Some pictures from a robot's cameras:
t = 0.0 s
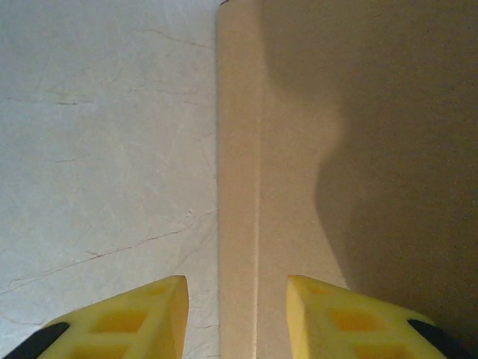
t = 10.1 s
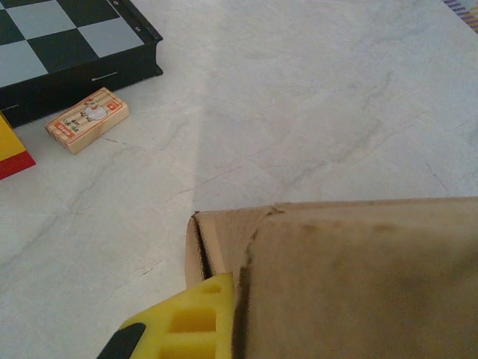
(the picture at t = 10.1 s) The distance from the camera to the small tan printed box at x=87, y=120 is 237 millimeters.
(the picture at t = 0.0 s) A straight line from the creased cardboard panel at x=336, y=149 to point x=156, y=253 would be 128 millimeters long.
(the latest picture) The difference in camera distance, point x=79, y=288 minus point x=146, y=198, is -39 millimeters.
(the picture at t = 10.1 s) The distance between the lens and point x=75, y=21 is 249 millimeters.
